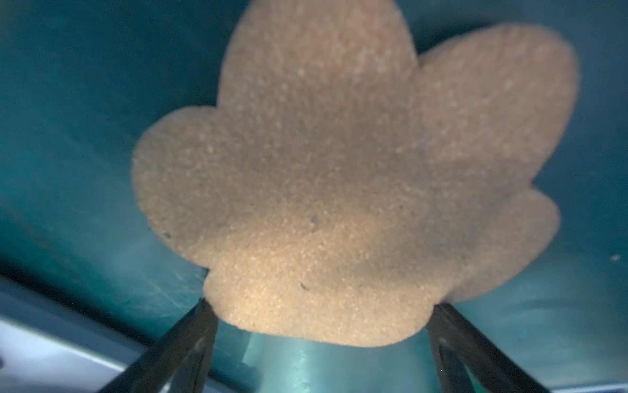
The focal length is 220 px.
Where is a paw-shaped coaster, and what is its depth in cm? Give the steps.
Pixel: (339, 187)
Edge pixels: (138, 140), (548, 197)
Apparent size = sqrt((548 - 138)**2 + (197 - 140)**2) = 414 px
Physical size ~ 11.4 cm
Distance from the camera = focal length * physical size / apparent size = 220 * 11.4 / 414 = 6.1 cm
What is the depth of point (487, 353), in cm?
6.1
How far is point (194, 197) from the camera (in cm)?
6.4
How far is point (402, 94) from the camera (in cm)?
5.1
